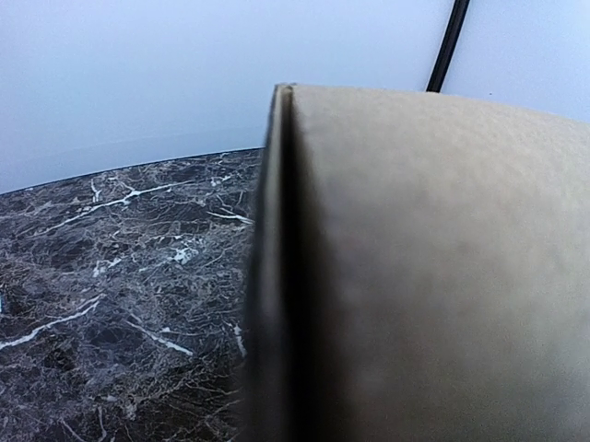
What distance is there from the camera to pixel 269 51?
0.549m

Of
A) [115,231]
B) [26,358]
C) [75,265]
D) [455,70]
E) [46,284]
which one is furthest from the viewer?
[455,70]

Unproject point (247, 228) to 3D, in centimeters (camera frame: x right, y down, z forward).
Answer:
(-5.7, 0.9, 46.0)

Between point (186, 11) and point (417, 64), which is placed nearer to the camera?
point (186, 11)

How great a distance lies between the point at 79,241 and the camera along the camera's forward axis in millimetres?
379

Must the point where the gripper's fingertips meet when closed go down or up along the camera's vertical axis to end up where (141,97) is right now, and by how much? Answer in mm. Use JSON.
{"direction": "up", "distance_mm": 275}

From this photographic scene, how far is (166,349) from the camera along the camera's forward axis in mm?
298

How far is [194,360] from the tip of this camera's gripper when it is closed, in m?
0.241

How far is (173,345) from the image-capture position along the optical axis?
0.993ft

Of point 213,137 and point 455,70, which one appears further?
point 455,70

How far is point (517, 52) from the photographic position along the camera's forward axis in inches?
22.14

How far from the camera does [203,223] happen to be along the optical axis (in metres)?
0.452

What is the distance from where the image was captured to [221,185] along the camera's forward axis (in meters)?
0.528

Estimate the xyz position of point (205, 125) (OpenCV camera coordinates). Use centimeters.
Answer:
(-16.1, -19.0, 58.8)

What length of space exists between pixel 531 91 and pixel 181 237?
829mm

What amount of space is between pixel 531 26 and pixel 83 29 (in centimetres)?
94.3

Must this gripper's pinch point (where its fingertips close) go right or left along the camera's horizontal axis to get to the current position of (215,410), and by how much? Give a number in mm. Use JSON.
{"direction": "left", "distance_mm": 71}

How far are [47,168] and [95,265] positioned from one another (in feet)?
0.903

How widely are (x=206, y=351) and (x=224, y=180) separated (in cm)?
31.5

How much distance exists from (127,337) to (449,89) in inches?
37.54

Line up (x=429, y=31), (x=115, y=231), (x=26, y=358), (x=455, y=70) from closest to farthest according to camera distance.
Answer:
(x=26, y=358), (x=115, y=231), (x=429, y=31), (x=455, y=70)

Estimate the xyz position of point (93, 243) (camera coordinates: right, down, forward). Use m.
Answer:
(-0.268, 0.029, 0.382)

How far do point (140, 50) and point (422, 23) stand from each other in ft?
2.217

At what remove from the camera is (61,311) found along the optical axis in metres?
0.296

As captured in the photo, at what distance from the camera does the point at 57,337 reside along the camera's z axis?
0.891 feet

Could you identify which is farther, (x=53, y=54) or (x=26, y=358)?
(x=53, y=54)

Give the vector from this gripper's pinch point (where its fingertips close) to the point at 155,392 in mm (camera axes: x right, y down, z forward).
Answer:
(-131, 112, 167)
